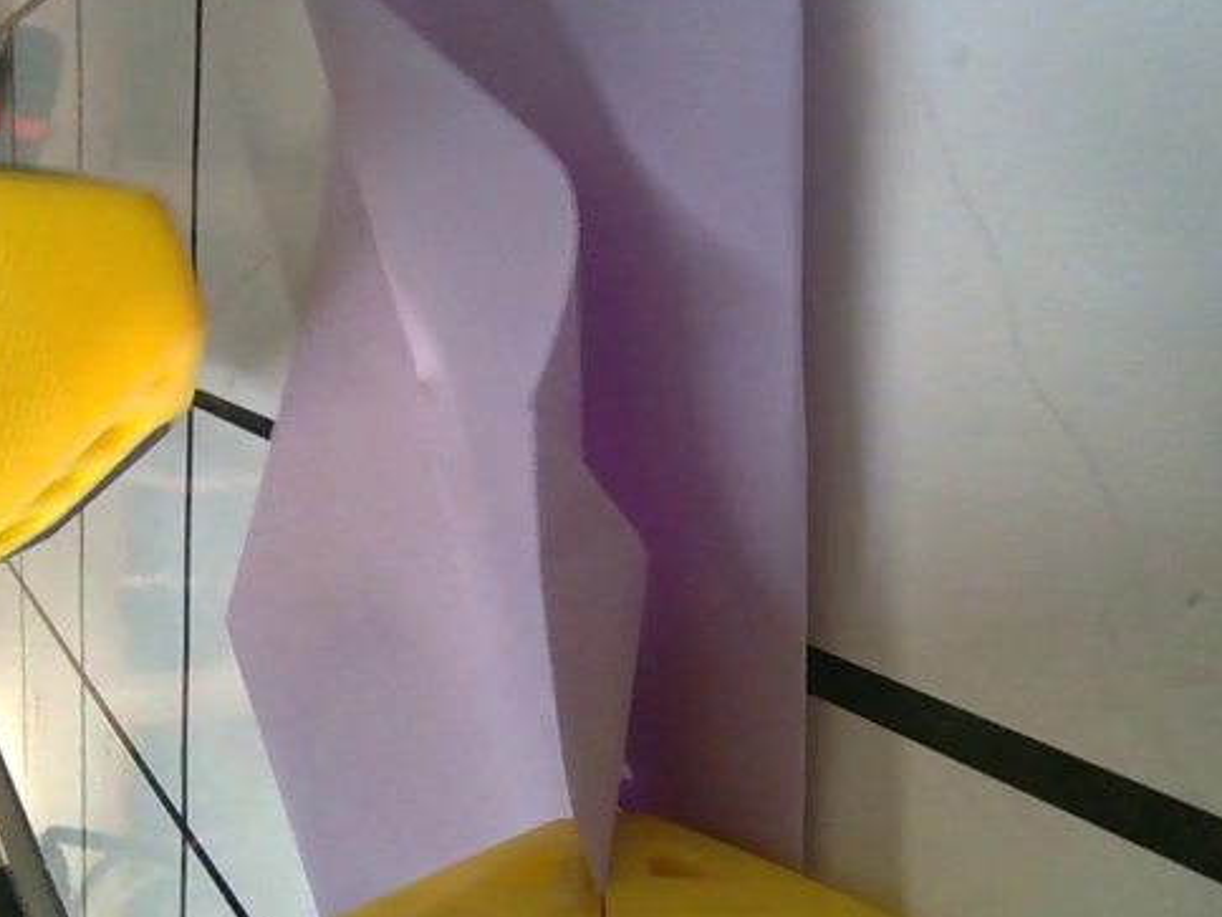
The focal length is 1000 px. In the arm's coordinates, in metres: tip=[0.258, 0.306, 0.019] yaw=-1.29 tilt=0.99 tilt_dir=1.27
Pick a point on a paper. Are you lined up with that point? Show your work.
Paper: at (559, 289)
Spot straight below the gripper: (669, 850)
Offset right in the picture ≈ -0.009 m
Offset up in the picture ≈ 0.057 m
Picture right, in the arm's axes = (cos(yaw), sin(yaw)) = (cos(-1.29), sin(-1.29)) = (0.277, -0.961)
Picture up, in the arm's axes = (-sin(yaw), cos(yaw)) = (0.961, 0.277)
Move = offset right × picture right + offset up × picture up = -0.009 × (0.277, -0.961) + 0.057 × (0.961, 0.277) = (0.052, 0.024) m
Goal = tip + move = (0.258, 0.306) + (0.052, 0.024) = (0.310, 0.330) m
Length of the move = √(0.052² + 0.024²) = 0.057 m
Lined up (within 0.02 m)? 0.057 ≥ 0.02, so no
